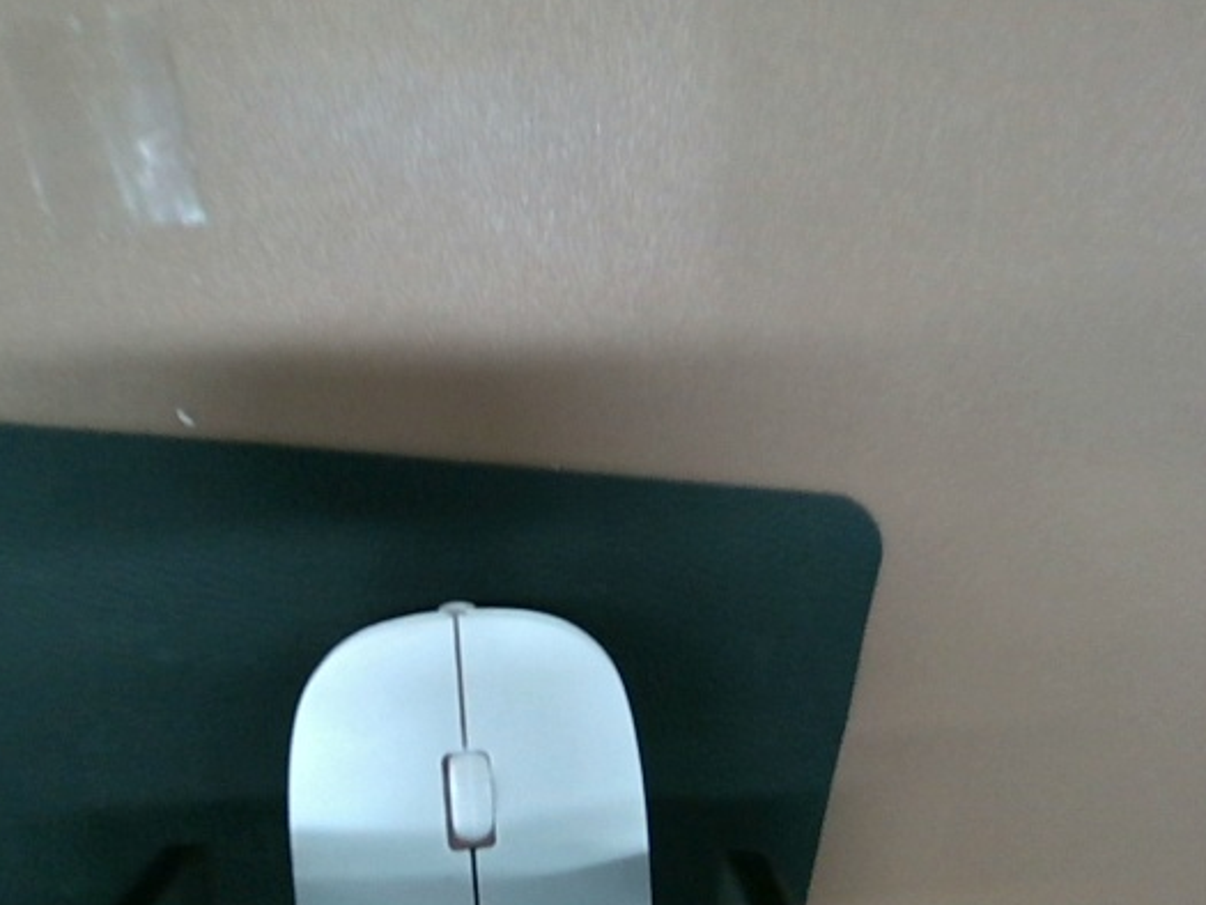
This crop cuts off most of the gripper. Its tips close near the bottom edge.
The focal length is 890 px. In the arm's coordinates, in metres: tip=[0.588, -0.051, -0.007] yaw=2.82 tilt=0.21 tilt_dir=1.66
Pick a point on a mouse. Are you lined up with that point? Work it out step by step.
Mouse: at (469, 860)
Where the gripper would land: (465, 872)
Gap right in the picture ~ 0.000 m
Gap up in the picture ~ 0.015 m
Picture right, in the arm's axes = (cos(yaw), sin(yaw)) = (cos(2.82), sin(2.82)) = (-0.949, 0.316)
Picture up, in the arm's axes = (-sin(yaw), cos(yaw)) = (-0.316, -0.949)
Move = gap right * picture right + gap up * picture up = 0.000 * (-0.949, 0.316) + 0.015 * (-0.316, -0.949) = (-0.005, -0.014) m
Target = tip + move = (0.588, -0.051) + (-0.005, -0.014) = (0.583, -0.065) m
Distance to move = sqrt((-0.005)**2 + (-0.014)**2) = 0.015 m
Lined up (within 0.02 m)? 0.015 < 0.02, so yes
